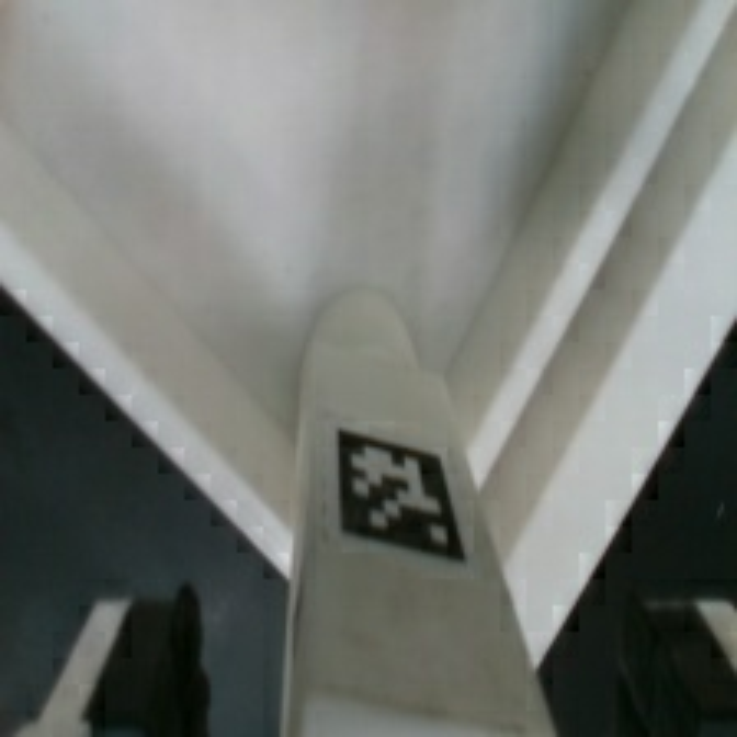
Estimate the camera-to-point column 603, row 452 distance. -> Close to 12.7 centimetres.
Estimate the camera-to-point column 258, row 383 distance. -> Close to 14.3 centimetres.
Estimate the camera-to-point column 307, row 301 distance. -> Close to 14.0 centimetres.
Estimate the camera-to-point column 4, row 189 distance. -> Close to 11.0 centimetres.
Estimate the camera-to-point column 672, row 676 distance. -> Close to 7.3 centimetres.
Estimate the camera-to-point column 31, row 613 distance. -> Close to 15.5 centimetres.
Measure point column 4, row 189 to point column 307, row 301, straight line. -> I get 6.8 centimetres.
